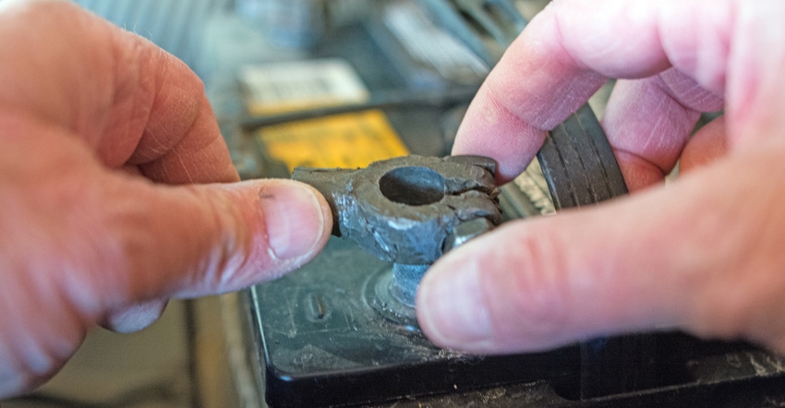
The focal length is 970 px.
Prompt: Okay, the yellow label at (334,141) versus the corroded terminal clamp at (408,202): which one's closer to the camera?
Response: The corroded terminal clamp, it seems.

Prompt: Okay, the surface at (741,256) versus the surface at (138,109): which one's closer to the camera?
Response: The surface at (741,256), it seems.

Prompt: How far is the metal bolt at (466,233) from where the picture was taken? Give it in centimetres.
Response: It's roughly 23.2 centimeters from the lens.

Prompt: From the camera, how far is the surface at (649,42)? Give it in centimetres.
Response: Estimated at 25.7 centimeters.

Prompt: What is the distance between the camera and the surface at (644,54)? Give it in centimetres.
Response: I'd estimate 26.0 centimeters.

